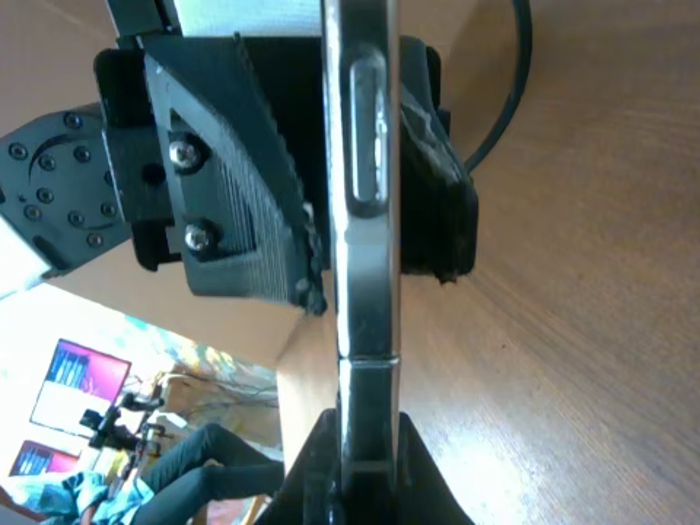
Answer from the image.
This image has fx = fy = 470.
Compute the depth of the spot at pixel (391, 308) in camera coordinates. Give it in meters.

about 0.063 meters

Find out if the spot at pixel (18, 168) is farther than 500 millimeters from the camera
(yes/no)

no

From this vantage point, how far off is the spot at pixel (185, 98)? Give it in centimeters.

about 9.9 centimeters

